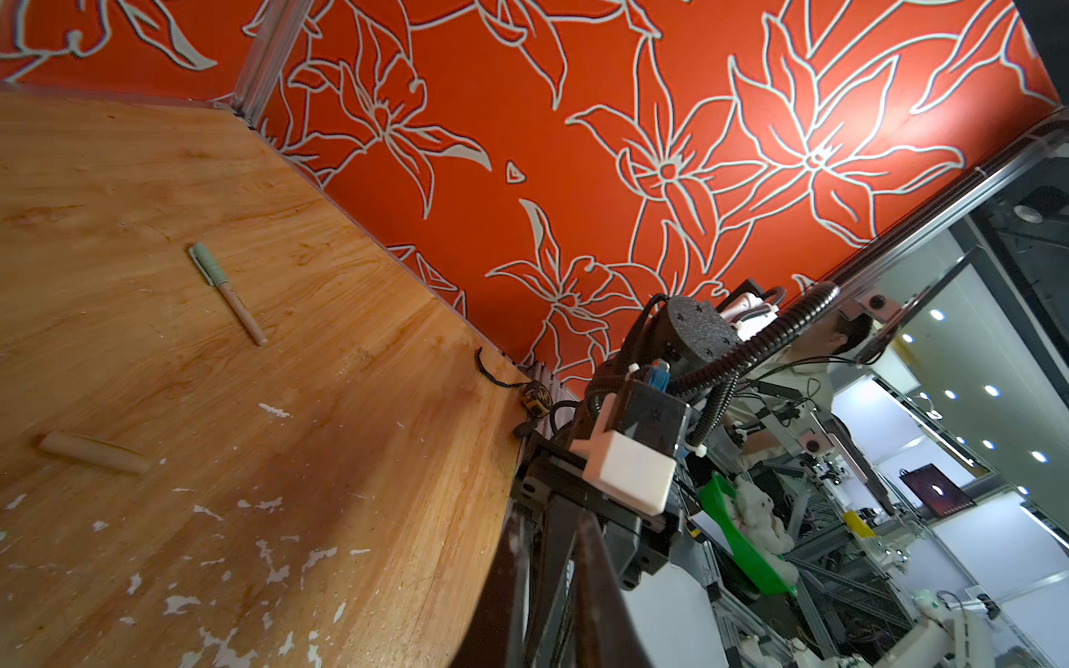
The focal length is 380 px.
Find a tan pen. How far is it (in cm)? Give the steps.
Position in the image: (206, 263)
Opposite edges: (193, 245), (264, 344)
Apparent size = sqrt((264 - 193)^2 + (344 - 245)^2) = 122 px
True size: about 13.5 cm
Depth = focal length * true size / apparent size = 380 * 13.5 / 122 = 42.0 cm
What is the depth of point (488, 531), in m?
0.471
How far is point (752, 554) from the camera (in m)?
1.177
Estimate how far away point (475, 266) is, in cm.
78.9
